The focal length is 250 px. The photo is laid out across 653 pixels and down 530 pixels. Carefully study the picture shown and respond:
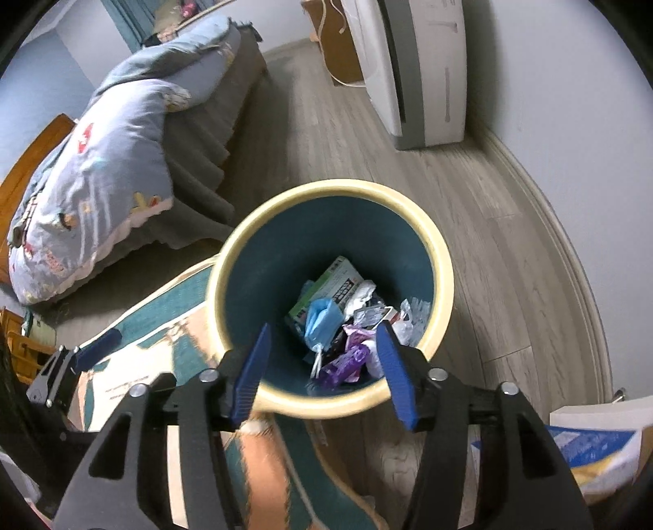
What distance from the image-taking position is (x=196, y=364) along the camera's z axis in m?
0.266

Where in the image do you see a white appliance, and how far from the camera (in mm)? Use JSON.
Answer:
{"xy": [416, 61], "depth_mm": 416}

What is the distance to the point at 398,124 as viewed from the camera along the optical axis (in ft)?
1.944

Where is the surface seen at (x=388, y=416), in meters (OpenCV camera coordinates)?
(0.116, 0.267, 0.380)

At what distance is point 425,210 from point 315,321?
0.380 m

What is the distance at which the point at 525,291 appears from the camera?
396 mm

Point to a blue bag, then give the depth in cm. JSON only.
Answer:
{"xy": [323, 320], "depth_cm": 36.1}

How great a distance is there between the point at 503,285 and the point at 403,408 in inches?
19.28

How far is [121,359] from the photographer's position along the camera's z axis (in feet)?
1.020

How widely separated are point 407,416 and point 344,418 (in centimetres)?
40.3

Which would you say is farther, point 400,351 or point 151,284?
point 151,284

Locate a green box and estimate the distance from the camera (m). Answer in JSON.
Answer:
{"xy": [333, 285], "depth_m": 0.404}

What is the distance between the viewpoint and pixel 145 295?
0.702 m

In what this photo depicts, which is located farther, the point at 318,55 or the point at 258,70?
the point at 318,55

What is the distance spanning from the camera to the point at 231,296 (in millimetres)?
286

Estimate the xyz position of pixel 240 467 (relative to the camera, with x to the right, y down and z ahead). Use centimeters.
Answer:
(-8.7, 21.3, 19.3)

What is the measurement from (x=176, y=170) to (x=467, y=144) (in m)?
0.796

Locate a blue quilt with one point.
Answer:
(102, 163)

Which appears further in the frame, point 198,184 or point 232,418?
point 198,184

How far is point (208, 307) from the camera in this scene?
0.259m

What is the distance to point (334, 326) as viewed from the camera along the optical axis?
376 millimetres
